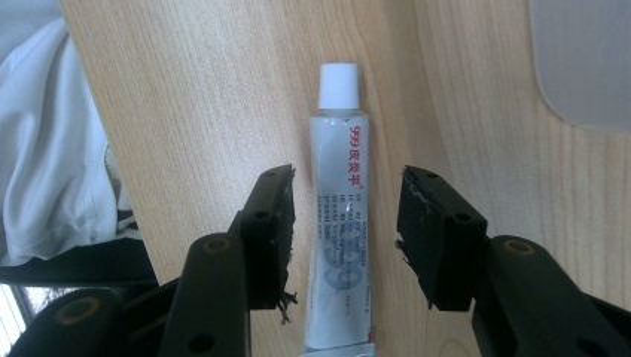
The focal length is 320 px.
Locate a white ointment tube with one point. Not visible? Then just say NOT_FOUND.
<341, 223>
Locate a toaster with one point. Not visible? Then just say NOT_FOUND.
NOT_FOUND
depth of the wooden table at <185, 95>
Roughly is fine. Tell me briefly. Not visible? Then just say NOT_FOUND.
In camera coordinates, the wooden table at <185, 95> has a depth of 5 inches.
